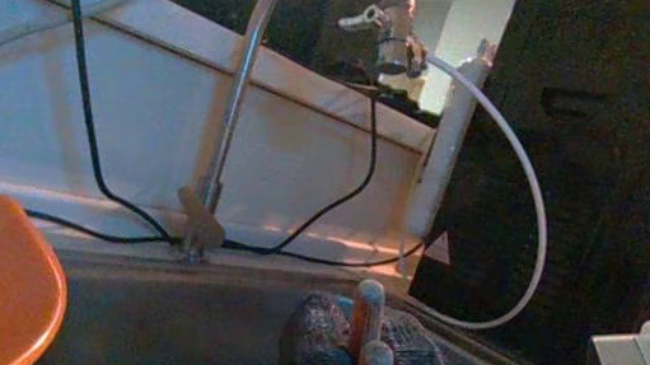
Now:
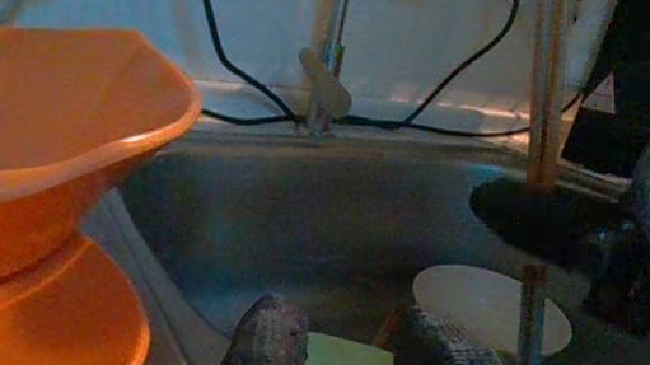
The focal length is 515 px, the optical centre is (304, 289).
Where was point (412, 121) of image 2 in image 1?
[283, 248]
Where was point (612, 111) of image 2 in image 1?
[447, 262]
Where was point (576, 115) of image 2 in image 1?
[420, 260]
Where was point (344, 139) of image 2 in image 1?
[217, 265]
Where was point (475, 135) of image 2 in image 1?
[338, 264]
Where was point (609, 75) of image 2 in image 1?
[444, 233]
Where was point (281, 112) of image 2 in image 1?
[158, 233]
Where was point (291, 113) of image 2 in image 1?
[168, 236]
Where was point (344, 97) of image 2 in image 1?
[217, 230]
